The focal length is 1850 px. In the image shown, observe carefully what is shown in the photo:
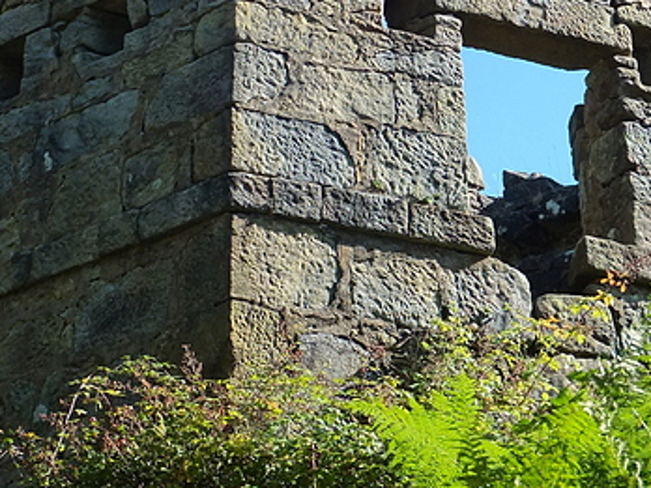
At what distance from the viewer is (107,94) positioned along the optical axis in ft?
24.6

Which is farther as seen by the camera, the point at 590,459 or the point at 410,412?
the point at 410,412

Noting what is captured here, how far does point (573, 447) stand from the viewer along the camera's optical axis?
382 cm

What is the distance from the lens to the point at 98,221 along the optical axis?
7252 mm

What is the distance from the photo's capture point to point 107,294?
7100 millimetres

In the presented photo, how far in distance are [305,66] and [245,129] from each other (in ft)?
1.41

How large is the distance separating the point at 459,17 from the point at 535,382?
6.08ft

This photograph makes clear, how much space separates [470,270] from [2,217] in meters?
2.00

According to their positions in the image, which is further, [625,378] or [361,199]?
[361,199]

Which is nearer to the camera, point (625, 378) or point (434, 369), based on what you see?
point (625, 378)

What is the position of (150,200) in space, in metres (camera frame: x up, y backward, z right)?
(0.16, -7.06, -0.66)

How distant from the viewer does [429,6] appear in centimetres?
758

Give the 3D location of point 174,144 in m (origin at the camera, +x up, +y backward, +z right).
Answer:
(0.38, -7.10, -0.58)

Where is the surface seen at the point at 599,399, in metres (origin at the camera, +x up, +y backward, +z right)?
(-0.36, -4.30, 0.63)

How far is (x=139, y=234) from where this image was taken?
701cm

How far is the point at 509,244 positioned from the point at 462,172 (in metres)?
1.40

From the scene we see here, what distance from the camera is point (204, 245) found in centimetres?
676

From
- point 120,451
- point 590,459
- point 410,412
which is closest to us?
point 590,459

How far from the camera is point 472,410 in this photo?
13.8 feet

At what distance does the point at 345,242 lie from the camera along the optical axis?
6.90 m

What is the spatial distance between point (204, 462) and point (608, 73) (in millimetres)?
3016

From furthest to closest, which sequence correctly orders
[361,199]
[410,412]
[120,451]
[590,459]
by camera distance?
[361,199], [120,451], [410,412], [590,459]

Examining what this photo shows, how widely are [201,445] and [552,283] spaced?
2.71m
